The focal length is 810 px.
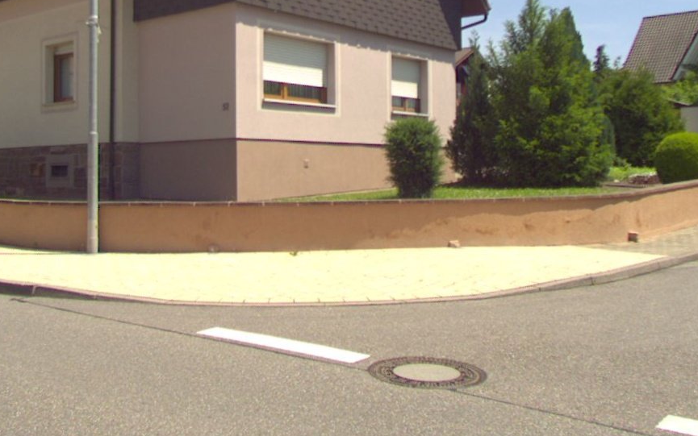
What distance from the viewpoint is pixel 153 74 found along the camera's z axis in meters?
15.5

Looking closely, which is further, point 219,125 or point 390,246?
point 219,125

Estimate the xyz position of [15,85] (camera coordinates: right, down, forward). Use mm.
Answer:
(-7739, -2971, 17805)

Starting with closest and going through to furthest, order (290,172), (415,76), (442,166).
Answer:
(442,166) < (290,172) < (415,76)

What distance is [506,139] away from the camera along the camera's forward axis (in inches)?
669

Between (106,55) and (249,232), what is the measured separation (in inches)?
282

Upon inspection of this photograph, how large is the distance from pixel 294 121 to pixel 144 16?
3.66m

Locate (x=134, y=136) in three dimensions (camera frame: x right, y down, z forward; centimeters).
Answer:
(-432, -157, 1578)

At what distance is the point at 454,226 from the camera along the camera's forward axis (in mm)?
11096

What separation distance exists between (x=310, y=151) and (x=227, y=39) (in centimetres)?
289

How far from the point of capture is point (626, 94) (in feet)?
81.3

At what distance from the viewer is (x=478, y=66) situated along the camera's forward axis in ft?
59.9

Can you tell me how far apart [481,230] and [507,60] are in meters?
6.96

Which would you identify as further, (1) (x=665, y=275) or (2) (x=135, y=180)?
(2) (x=135, y=180)

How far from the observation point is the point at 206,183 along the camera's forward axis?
14.7 metres

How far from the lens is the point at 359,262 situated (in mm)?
10220

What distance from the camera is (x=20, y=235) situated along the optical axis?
11488mm

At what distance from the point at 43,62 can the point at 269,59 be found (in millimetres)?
5636

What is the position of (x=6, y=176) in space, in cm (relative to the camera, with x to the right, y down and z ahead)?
(-803, -90, 1814)

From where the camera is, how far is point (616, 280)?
30.1 ft

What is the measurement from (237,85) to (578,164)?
7.27 metres

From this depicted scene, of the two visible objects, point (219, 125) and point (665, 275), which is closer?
point (665, 275)

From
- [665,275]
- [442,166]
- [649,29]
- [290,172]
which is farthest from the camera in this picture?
[649,29]
